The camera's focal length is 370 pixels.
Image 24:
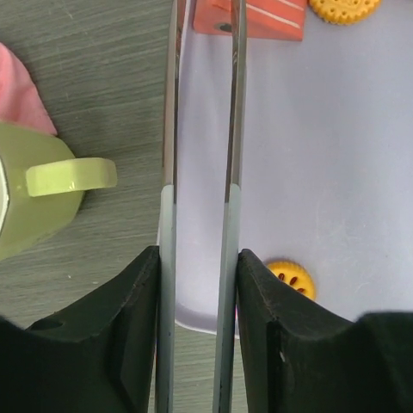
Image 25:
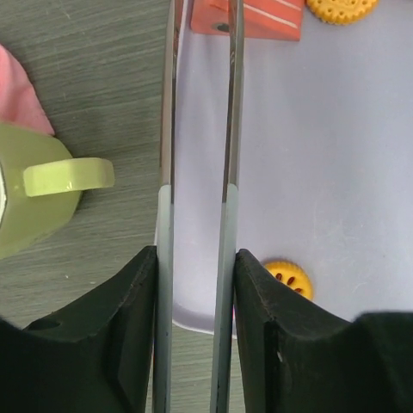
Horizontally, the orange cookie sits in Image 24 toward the right.
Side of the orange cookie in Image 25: right.
